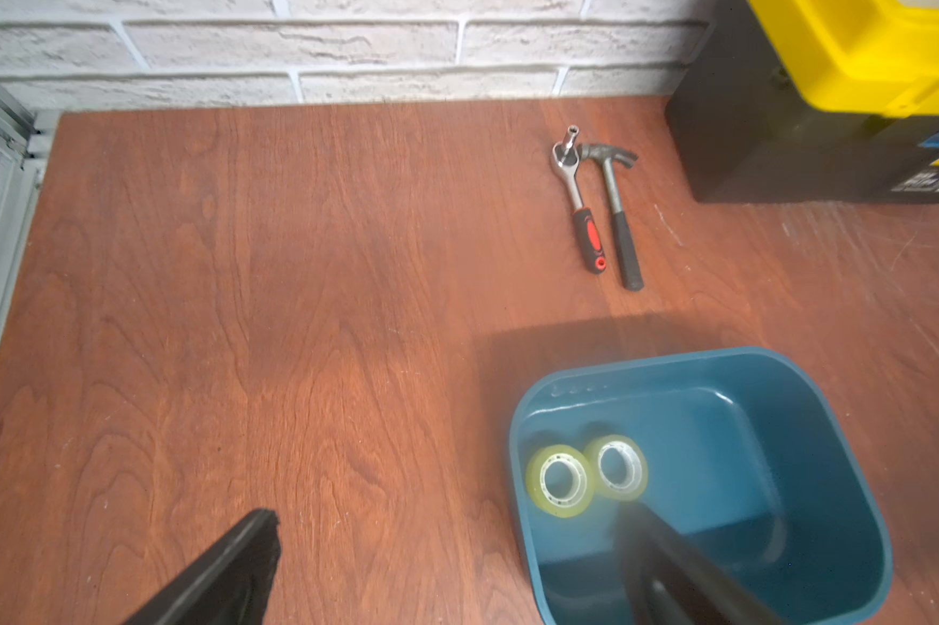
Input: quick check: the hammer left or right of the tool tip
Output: Right.
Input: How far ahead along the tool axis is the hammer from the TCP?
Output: 14.7 inches.
